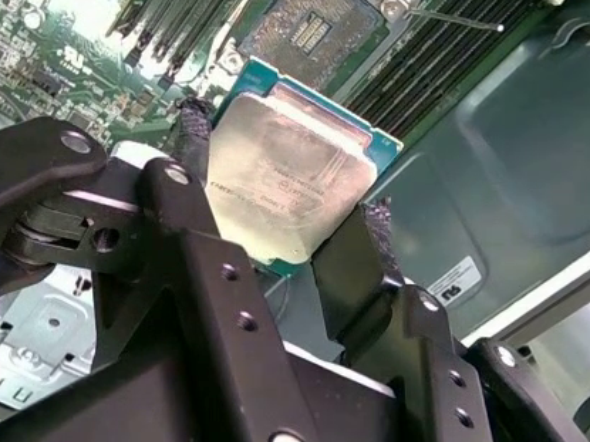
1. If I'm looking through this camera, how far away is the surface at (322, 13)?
28.9 centimeters
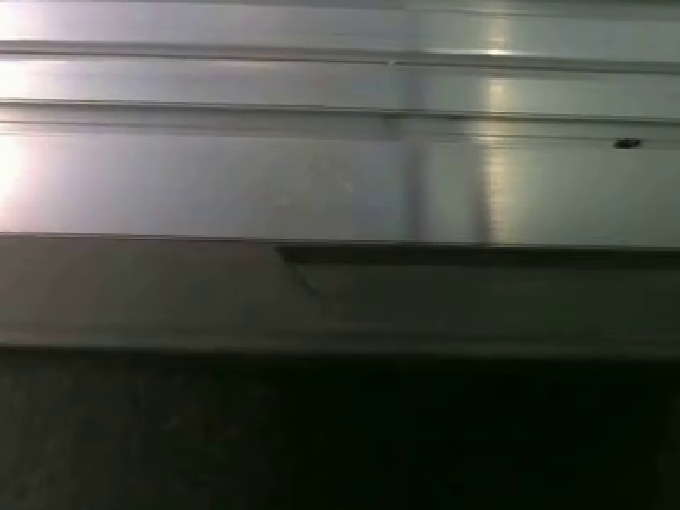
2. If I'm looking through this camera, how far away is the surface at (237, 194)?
21.6 centimeters
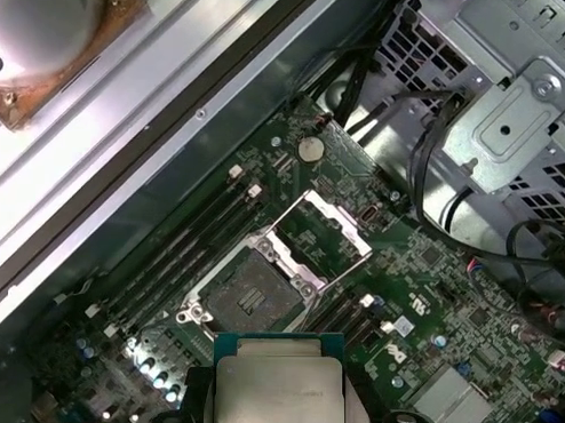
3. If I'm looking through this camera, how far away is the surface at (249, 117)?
29.6 centimeters
